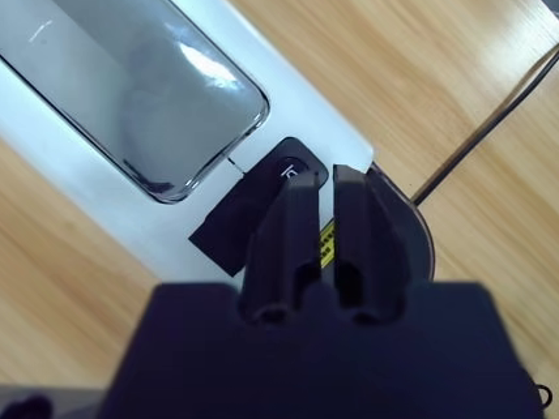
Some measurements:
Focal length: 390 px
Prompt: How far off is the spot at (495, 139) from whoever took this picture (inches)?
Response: about 14.2 in

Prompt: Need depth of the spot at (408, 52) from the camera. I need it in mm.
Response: about 356 mm

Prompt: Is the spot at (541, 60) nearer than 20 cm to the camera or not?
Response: no

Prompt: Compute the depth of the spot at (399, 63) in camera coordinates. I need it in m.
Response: about 0.356 m

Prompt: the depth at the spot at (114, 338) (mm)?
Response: about 335 mm

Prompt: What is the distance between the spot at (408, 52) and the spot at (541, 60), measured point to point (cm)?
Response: about 14.5 cm

